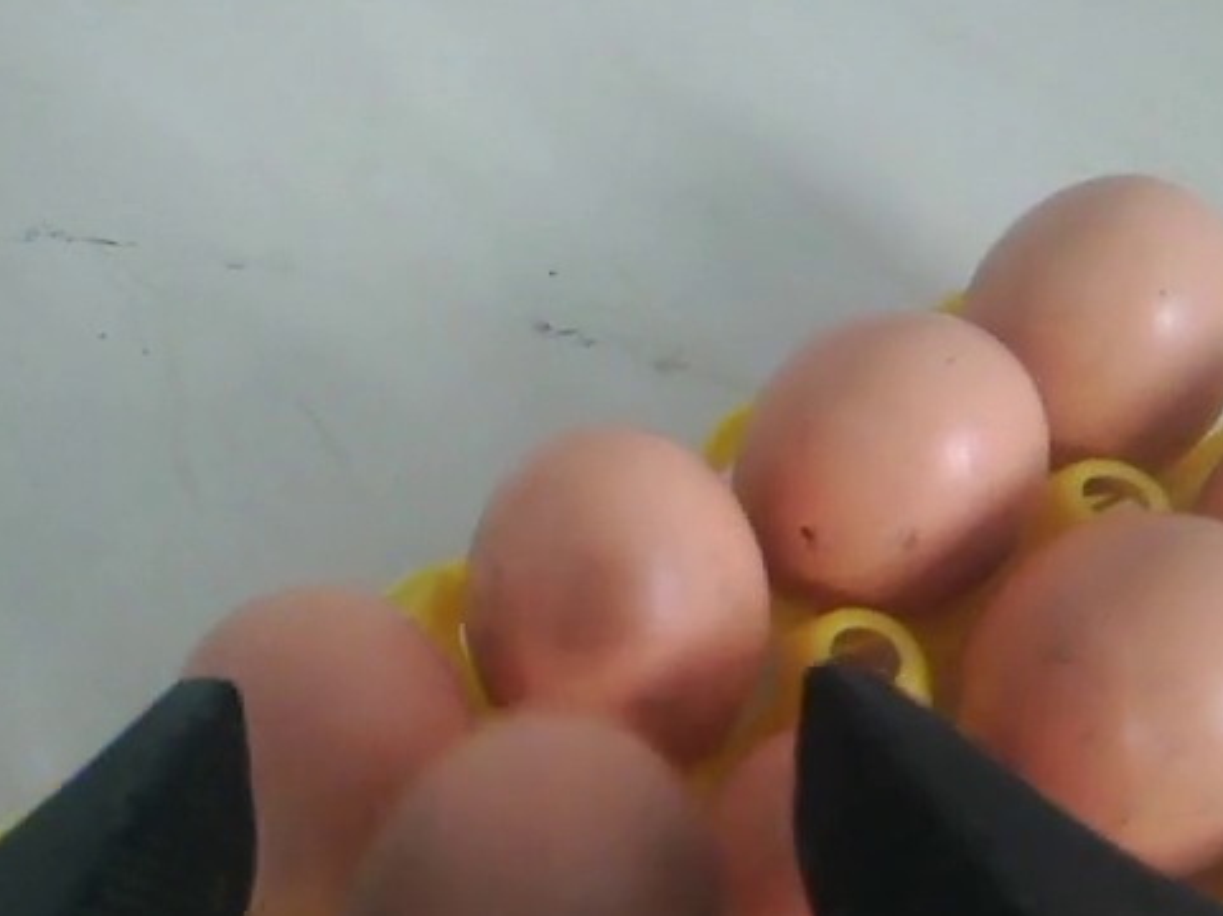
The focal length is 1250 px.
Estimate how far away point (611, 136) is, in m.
0.32
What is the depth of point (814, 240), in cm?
28.9
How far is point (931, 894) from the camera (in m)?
0.09
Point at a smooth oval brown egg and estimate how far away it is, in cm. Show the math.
Location: (619, 583)
Opposite edges: (477, 536), (769, 632)
Size in pixels = √((769 - 477)² + (632 - 536)²) = 307 px
Physical size ≈ 4.0 cm
Distance = focal length × physical size / size in pixels = 1250 × 4.0 / 307 = 16.3 cm
